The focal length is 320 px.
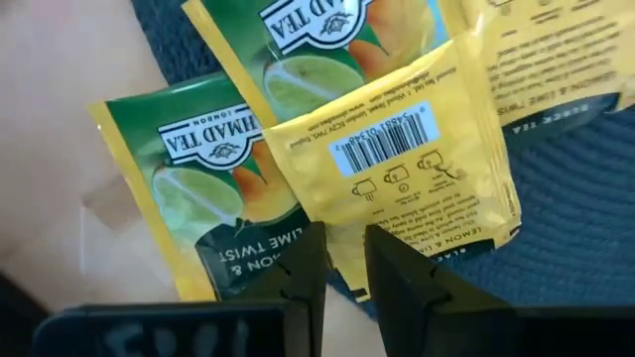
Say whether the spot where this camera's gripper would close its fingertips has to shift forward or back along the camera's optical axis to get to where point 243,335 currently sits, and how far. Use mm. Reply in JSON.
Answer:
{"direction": "back", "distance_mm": 73}

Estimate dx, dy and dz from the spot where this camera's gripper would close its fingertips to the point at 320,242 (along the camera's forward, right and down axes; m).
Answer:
(-0.019, -0.010, -0.002)

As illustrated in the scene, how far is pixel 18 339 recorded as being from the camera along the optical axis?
4.69 inches

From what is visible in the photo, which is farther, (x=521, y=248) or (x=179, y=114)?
(x=521, y=248)

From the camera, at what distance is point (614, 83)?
101 mm

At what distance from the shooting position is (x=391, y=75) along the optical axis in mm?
94

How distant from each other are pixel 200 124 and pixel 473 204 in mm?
92

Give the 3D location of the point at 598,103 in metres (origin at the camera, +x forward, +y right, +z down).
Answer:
(0.104, 0.091, -0.025)

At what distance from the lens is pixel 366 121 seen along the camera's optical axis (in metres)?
0.10

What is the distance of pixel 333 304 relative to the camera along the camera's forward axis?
13.2cm

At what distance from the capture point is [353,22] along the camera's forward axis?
0.09 m

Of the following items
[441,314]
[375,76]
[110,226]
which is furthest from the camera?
[110,226]

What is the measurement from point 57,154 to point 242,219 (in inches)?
2.62

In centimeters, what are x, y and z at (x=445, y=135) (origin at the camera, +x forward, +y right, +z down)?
(9.9, 3.9, -1.4)

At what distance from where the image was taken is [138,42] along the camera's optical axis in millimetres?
97

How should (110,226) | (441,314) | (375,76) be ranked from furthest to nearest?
(110,226) > (375,76) > (441,314)

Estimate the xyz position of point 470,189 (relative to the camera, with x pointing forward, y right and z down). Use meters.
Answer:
(0.105, 0.049, 0.003)

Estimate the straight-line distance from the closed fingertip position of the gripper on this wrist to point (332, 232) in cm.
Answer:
0.6

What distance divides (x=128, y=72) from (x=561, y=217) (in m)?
0.16

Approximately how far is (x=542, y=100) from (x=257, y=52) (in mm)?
93

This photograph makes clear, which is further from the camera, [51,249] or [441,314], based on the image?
[51,249]

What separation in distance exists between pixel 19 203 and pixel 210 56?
0.288 feet

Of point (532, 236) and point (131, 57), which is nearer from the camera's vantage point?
point (131, 57)

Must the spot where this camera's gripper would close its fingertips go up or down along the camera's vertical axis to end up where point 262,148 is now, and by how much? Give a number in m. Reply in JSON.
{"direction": "up", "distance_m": 0.030}

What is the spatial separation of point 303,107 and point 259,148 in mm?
19

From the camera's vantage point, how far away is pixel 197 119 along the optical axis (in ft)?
0.33

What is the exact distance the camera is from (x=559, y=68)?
100mm
